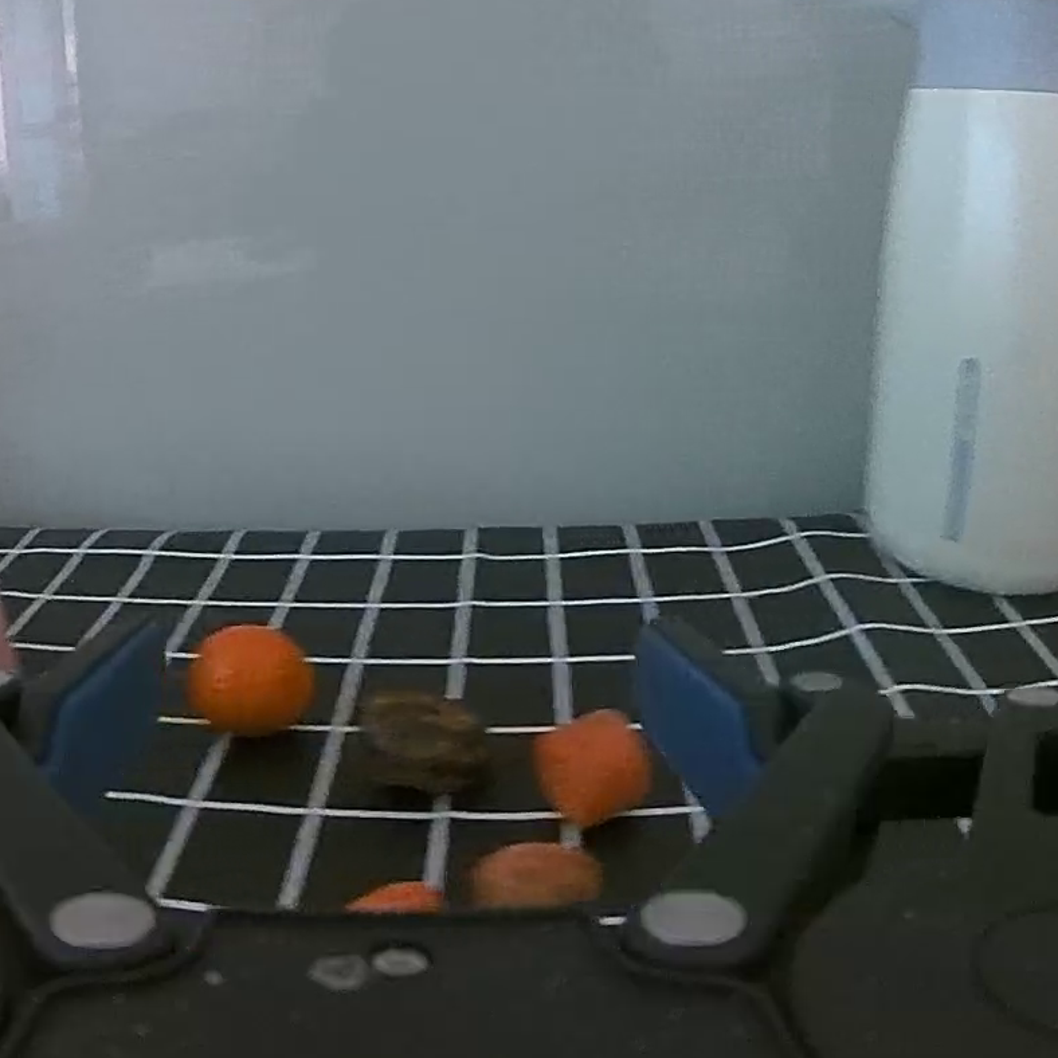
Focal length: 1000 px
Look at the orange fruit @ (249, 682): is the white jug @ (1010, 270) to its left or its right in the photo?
right
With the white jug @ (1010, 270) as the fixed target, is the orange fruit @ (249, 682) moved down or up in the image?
up
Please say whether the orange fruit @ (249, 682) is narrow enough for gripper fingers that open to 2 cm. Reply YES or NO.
NO
